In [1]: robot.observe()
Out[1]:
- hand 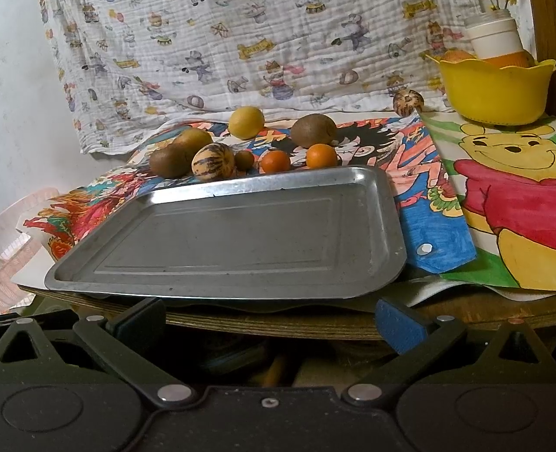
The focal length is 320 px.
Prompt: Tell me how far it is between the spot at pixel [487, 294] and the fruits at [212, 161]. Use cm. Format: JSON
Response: {"estimate_cm": 33.7}

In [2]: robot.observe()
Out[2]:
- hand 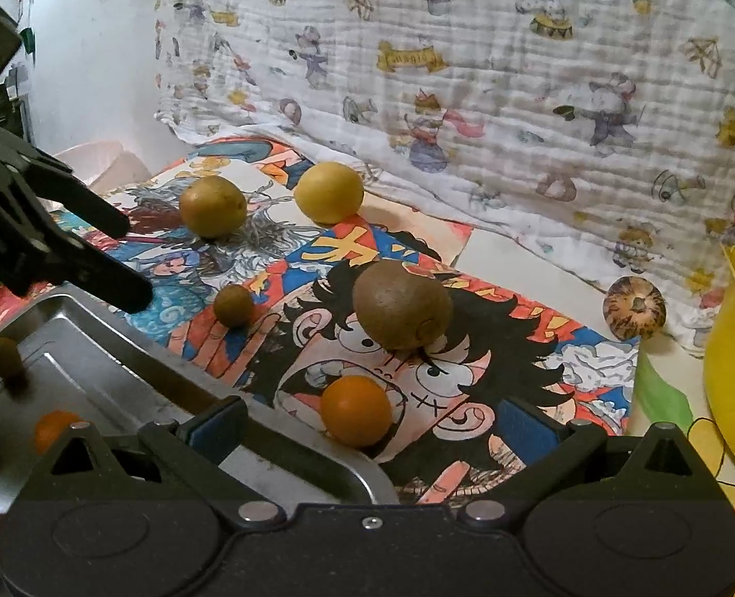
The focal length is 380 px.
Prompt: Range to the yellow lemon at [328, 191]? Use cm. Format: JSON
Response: {"estimate_cm": 32.3}

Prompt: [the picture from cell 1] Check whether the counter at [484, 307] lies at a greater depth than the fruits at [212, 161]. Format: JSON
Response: {"estimate": false}

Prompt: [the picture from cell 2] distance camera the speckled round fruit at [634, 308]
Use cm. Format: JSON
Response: {"estimate_cm": 23.5}

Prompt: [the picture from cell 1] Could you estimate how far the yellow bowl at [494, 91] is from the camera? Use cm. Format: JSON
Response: {"estimate_cm": 32.0}

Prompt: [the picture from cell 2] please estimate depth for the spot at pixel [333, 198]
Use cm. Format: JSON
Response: {"estimate_cm": 32.5}

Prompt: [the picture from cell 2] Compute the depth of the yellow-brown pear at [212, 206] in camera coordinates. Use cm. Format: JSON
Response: {"estimate_cm": 29.1}

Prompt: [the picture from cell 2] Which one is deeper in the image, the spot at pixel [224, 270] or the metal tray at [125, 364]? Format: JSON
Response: {"estimate": "spot at pixel [224, 270]"}

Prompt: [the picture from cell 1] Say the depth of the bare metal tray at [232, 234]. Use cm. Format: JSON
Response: {"estimate_cm": 32.7}

